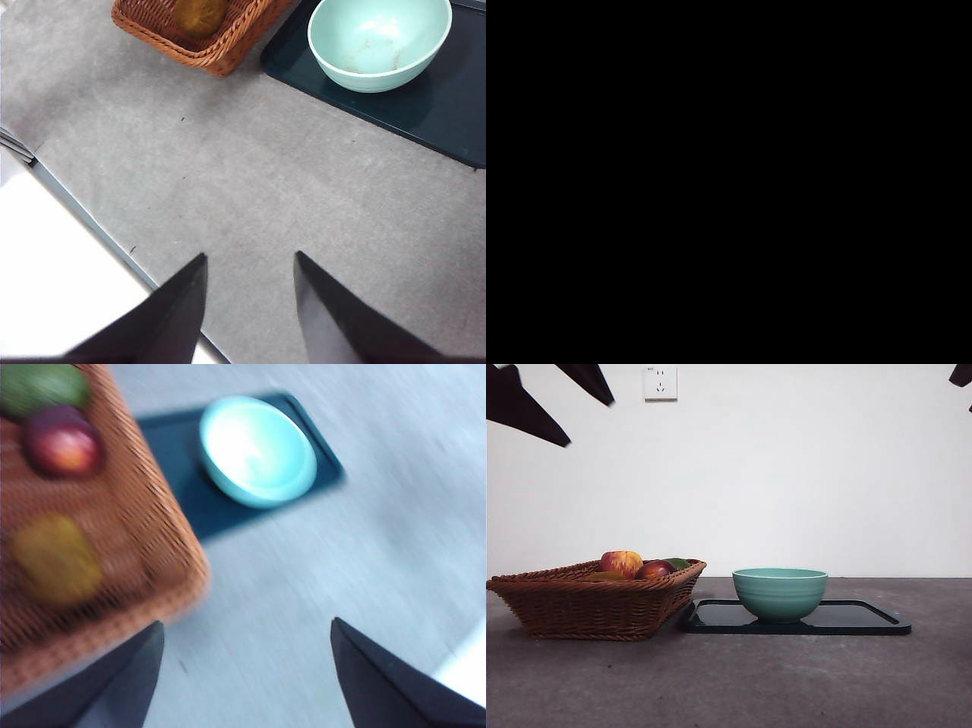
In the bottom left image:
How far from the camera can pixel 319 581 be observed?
385 millimetres

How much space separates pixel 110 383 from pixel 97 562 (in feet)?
0.549

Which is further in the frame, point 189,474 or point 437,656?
point 437,656

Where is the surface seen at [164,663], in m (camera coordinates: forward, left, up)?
(0.294, 0.072, -0.100)

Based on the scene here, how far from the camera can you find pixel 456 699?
7.3 cm

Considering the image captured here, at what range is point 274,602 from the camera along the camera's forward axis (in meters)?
0.355

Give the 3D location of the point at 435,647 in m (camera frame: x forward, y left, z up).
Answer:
(0.408, -0.219, -0.119)

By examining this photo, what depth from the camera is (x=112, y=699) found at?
0.281 feet

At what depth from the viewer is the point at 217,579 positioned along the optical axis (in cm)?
34.2

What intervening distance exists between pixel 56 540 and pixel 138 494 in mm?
79

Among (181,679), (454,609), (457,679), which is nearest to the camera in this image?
(181,679)

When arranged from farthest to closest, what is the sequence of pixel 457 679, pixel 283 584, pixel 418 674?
pixel 457 679 > pixel 283 584 > pixel 418 674

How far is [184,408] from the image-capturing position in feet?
1.370

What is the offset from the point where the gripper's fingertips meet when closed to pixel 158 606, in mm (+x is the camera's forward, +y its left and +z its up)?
(129, 67, -14)

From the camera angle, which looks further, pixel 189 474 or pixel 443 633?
pixel 443 633

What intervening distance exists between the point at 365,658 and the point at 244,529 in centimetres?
29.2

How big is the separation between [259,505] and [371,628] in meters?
0.186

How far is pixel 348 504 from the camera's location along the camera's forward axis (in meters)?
0.451

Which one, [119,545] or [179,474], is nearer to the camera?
[119,545]

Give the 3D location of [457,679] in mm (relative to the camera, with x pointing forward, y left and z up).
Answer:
(400, -241, -155)

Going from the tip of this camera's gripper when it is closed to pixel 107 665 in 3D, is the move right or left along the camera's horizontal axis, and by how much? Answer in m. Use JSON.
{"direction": "left", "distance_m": 0.038}

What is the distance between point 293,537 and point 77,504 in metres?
0.224

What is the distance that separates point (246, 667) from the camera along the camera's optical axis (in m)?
0.318

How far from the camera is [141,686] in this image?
10.2 centimetres

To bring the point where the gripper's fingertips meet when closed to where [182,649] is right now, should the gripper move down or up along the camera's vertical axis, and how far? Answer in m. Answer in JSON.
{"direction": "down", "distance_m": 0.061}

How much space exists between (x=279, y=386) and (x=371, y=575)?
0.296 meters

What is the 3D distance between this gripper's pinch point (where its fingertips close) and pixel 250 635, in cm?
21.6
